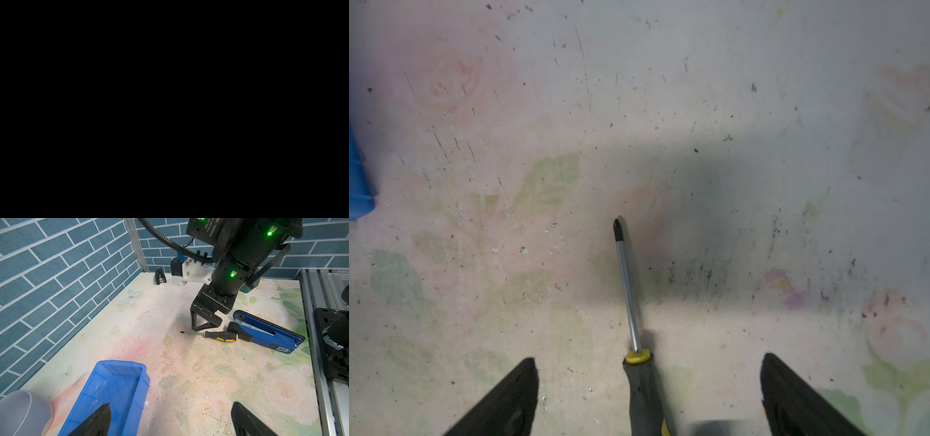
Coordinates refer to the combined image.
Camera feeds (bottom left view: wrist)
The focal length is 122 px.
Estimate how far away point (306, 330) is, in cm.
31.3
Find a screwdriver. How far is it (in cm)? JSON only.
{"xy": [221, 335], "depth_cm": 32.3}
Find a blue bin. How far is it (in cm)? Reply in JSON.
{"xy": [113, 388], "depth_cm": 31.6}
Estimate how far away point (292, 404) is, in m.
0.23
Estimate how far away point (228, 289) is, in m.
0.21
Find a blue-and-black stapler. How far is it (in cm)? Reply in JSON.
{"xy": [268, 332], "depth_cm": 29.5}
